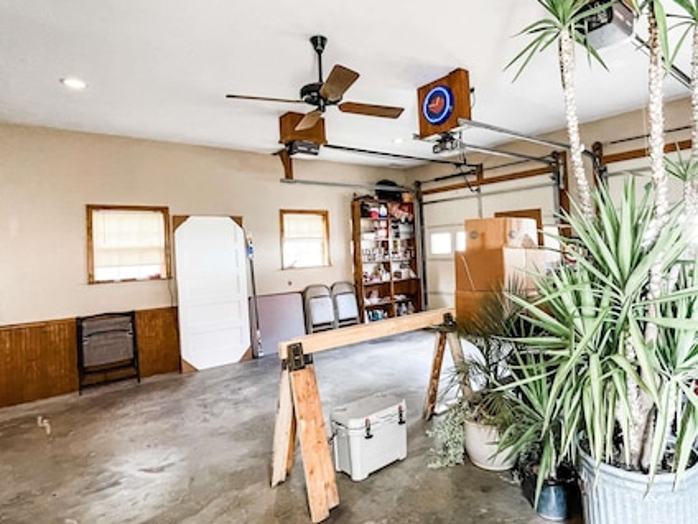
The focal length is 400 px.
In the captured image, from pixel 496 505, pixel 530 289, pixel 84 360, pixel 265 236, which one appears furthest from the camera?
pixel 265 236

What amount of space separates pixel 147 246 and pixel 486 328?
517cm

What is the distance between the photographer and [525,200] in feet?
20.7

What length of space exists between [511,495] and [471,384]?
79 centimetres

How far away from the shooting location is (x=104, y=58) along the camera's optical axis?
11.4 ft

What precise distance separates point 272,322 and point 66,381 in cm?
268

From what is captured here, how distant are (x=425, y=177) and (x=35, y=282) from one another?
6305mm

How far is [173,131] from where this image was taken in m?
5.57

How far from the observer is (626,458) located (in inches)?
61.4

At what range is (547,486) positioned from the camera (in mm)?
2252

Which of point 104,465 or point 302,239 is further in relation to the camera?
point 302,239

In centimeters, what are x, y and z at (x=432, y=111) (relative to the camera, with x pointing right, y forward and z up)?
(85, 383, 150)

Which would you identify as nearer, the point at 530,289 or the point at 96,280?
the point at 530,289

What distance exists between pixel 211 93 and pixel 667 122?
5408 millimetres

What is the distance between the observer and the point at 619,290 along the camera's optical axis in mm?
1495

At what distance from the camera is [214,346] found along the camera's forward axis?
6.40m

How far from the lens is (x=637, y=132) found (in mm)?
4807

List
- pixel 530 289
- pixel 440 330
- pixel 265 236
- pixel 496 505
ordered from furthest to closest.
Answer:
1. pixel 265 236
2. pixel 440 330
3. pixel 530 289
4. pixel 496 505

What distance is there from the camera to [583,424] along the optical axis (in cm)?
189

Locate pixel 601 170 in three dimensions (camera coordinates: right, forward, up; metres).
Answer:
(3.54, 5.14, 1.28)

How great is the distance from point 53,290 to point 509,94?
6.01m

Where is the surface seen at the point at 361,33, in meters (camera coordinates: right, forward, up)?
(0.12, 3.00, 1.76)
